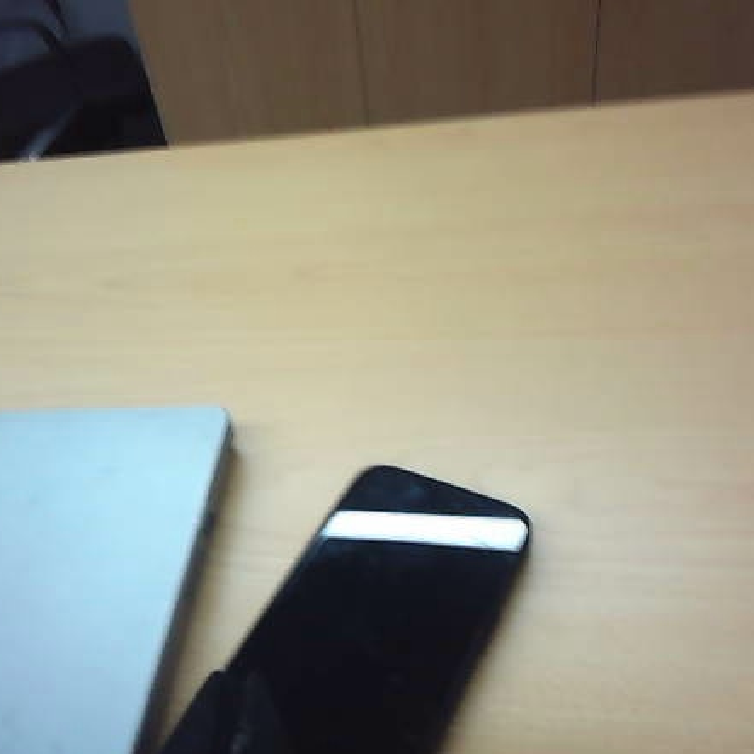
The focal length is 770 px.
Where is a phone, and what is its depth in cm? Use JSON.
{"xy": [412, 632], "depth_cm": 28.5}
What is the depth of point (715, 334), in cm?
40.0
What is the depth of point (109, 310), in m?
0.51
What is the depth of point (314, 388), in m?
0.42
